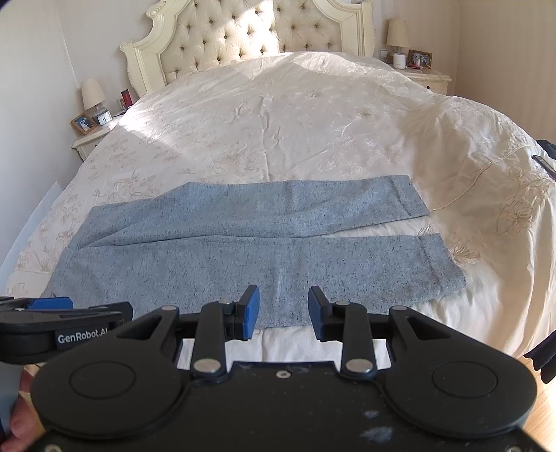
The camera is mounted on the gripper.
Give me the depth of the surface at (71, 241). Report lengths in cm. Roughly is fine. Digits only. 52
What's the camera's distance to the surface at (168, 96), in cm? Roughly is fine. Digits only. 134
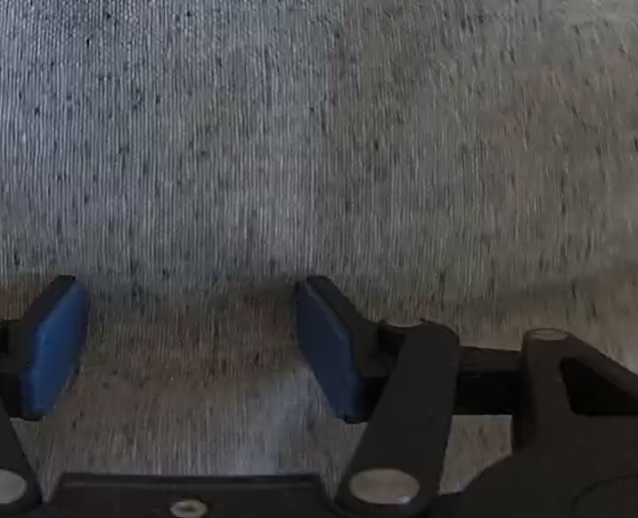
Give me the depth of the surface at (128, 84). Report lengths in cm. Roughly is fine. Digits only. 13
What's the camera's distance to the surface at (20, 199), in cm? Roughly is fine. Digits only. 13
